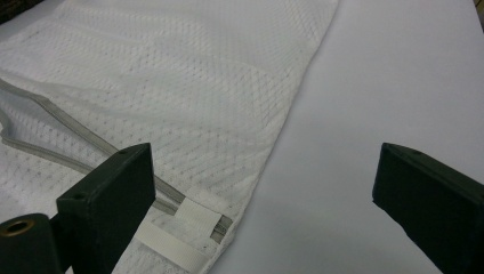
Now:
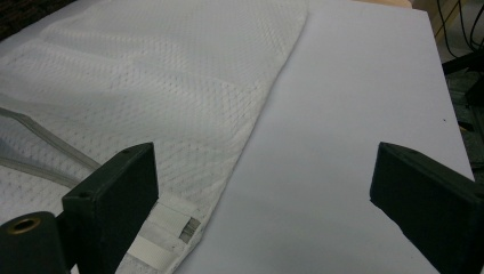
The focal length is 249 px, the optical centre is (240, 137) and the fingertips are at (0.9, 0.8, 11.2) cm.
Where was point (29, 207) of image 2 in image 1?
[48, 195]
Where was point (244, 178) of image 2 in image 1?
[278, 174]
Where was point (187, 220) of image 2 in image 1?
[218, 218]
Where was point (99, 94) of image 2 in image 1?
[119, 76]
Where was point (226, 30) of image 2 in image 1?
[253, 11]
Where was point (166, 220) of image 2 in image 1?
[195, 218]
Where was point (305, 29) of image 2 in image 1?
[337, 13]
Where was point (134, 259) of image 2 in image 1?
[163, 259]
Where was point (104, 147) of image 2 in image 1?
[127, 134]
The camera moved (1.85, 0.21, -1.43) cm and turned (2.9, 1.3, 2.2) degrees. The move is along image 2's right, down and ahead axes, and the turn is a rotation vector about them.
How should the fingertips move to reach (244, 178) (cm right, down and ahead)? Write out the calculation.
Same point in image 1: (278, 174)
Lens distortion: small
Without the rotation = (278, 174) rotated by (-2.9, -1.3, -2.2) degrees = (274, 185)
Parallax in x = 274 - 244 = 30 px
Pixels from centre = 274 - 240 = 34 px
Depth = (focal length * move right - pixels from centre * move ahead) / parallax = (249 * 1.85 - 34 * (-1.43)) / 30 = (460.65 - (-48.62)) / 30 = 509.27 / 30 = 17.0 cm
Right of the camera = (x - centre x) * depth / focal length = (244 - 240) * 17.0 / 249 = 0.3 cm
Down from the camera = (y - centre y) * depth / focal length = (178 - 137) * 17.0 / 249 = 2.8 cm
From the fingertips = (right, down, depth) - fingertips = (0.3, 2.8, 17.0) - (0.9, 0.8, 11.2) = (-0.6, 2.0, 5.8) cm
Between the fingers? no
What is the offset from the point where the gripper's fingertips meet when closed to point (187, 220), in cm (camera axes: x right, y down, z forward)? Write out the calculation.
Same point in image 1: (218, 218)
Lens distortion: small
Without the rotation = (218, 218) rotated by (-2.9, -1.3, -2.2) degrees = (215, 233)
Parallax in x = 215 - 187 = 28 px
Pixels from centre = 215 - 240 = -25 px
Depth = (focal length * move right - pixels from centre * move ahead) / parallax = (249 * 1.85 - (-25) * (-1.43)) / 28 = (460.65 - 35.75) / 28 = 424.9 / 28 = 15.2 cm
Right of the camera = (x - centre x) * depth / focal length = (187 - 240) * 15.2 / 249 = -3.2 cm
Down from the camera = (y - centre y) * depth / focal length = (220 - 137) * 15.2 / 249 = 5.1 cm
From the fingertips = (right, down, depth) - fingertips = (-3.2, 5.1, 15.2) - (0.9, 0.8, 11.2) = (-4.1, 4.3, 4.0) cm
Between the fingers? no
